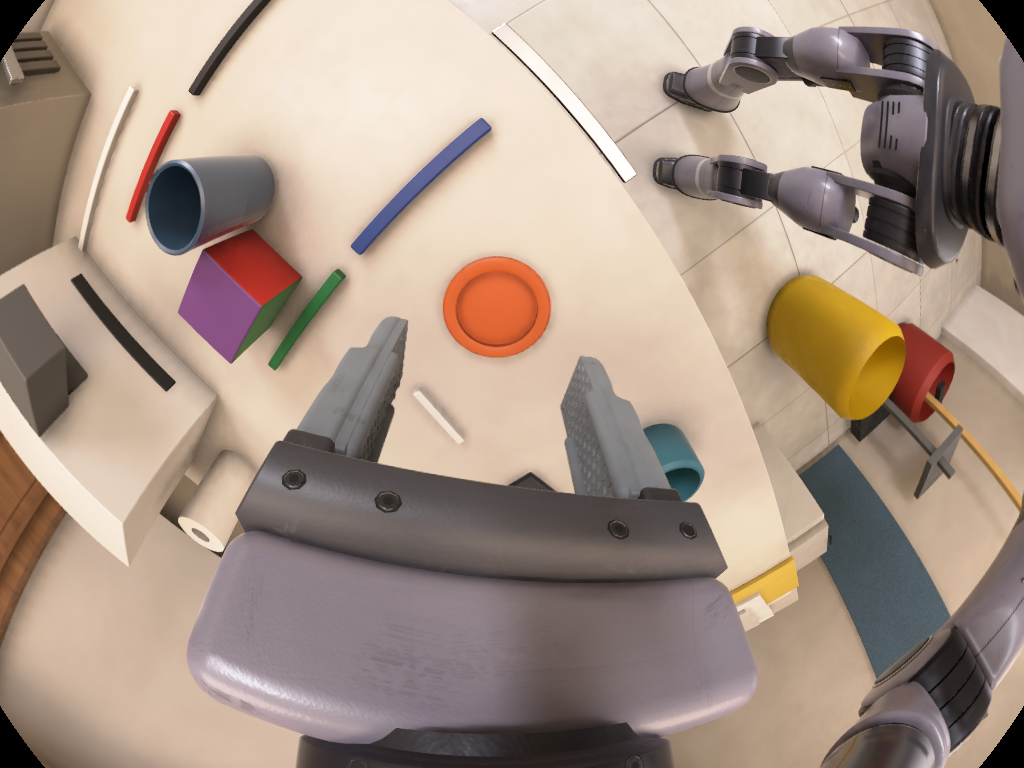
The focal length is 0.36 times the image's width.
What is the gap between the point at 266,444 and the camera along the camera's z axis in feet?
1.236

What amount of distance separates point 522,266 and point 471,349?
8.5 centimetres

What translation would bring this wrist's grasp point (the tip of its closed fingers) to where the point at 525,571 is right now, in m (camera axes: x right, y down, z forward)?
(0.012, 0.038, -0.100)

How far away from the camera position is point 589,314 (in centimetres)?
30.5

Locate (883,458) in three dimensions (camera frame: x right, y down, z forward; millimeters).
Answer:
(2262, 454, 1357)

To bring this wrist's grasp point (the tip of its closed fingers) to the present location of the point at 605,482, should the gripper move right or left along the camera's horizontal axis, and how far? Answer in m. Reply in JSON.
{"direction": "right", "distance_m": 0.038}

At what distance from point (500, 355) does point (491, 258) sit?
86mm

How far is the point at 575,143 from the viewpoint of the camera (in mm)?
227

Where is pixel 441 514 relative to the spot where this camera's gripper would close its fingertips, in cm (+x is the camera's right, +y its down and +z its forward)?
(-0.2, 3.0, -9.4)

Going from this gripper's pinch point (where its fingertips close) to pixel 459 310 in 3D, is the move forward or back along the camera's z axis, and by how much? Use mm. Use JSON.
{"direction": "forward", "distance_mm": 146}

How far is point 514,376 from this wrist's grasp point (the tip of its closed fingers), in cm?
18.5

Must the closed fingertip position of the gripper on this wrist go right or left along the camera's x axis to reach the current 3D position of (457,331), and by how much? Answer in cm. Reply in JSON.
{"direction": "left", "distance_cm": 3.6}

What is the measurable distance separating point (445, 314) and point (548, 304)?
0.279 ft

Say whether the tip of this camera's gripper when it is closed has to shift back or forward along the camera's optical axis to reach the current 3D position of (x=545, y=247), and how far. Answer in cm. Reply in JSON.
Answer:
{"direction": "forward", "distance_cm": 11.9}

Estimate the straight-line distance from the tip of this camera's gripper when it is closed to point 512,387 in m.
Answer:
0.192

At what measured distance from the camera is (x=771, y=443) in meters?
1.414

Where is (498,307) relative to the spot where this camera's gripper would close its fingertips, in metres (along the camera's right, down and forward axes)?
(-0.002, -0.056, 0.146)

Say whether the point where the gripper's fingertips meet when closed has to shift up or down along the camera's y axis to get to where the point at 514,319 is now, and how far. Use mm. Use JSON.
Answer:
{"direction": "up", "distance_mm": 47}

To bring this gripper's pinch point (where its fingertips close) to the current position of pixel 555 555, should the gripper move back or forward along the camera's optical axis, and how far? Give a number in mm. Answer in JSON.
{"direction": "back", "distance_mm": 96}

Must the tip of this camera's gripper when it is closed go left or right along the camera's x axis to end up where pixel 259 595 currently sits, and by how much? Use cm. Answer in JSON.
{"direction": "left", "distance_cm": 2.5}
